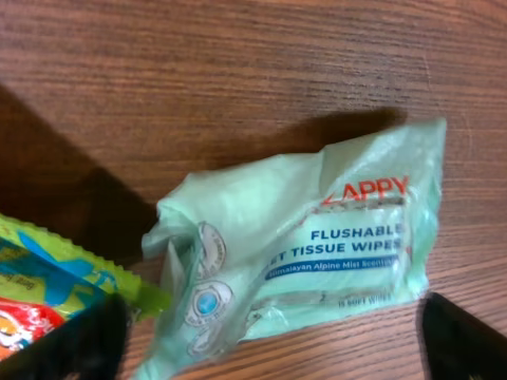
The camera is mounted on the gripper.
In this picture, how far from the camera is the wipes pack seen at (294, 233)? around 0.110 m
camera image wise should i go up or down to be aiming at the gummy bag seen at (21, 280) up
vertical offset of the wipes pack seen at (294, 233) from the tool axis in the end effector's frame? up by 0.011 m
What left-right shift would put the TCP in line with the wipes pack seen at (294, 233)? right by 0.006 m
